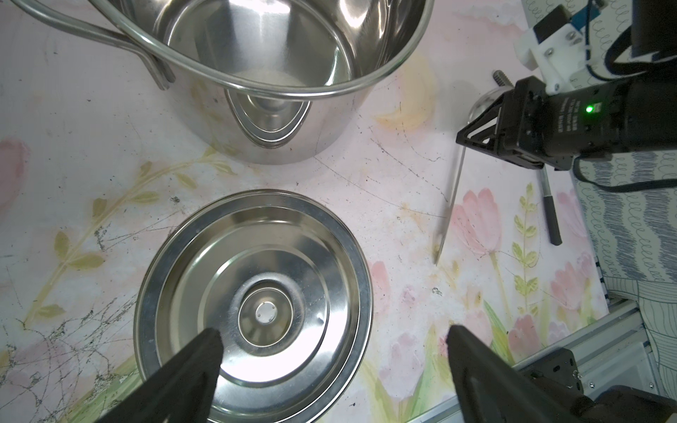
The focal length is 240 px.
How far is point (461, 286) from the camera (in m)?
0.360
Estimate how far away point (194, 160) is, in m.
0.283
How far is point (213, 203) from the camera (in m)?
0.282
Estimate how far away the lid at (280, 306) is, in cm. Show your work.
Actual size: about 26.4 cm
Edge pixels: (136, 306), (371, 306)
Apparent size = 371 - 136 = 235 px
Distance from the camera = focal length * actual size / apparent size = 240 * 26.4 / 235 = 27.0 cm
